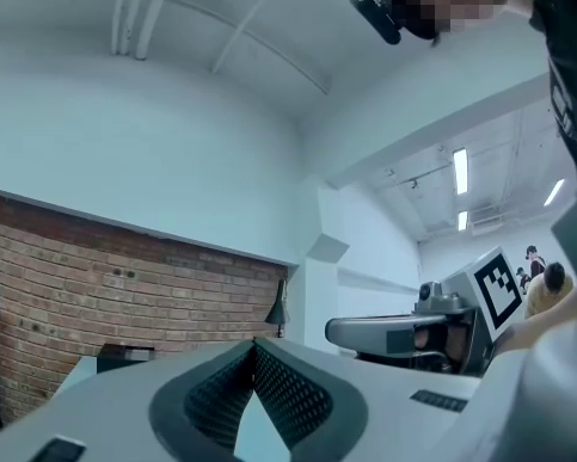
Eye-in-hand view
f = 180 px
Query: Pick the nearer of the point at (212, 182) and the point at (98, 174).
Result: the point at (98, 174)
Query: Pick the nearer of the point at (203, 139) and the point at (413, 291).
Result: the point at (203, 139)
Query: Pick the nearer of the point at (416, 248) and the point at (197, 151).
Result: the point at (197, 151)
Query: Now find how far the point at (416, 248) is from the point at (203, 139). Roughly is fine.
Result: 275 in
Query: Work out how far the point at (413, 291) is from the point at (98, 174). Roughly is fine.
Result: 243 in
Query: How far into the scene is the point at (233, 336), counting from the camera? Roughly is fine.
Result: 37 in
